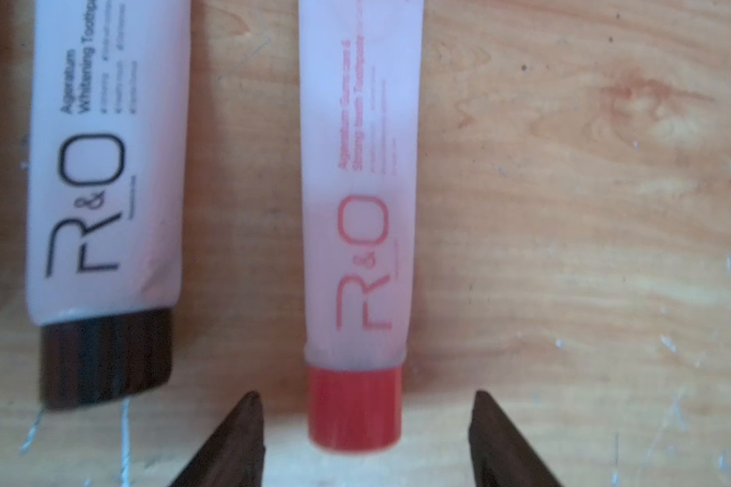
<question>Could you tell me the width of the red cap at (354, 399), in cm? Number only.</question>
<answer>2.5</answer>
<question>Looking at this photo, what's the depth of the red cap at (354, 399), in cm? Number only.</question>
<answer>9.1</answer>
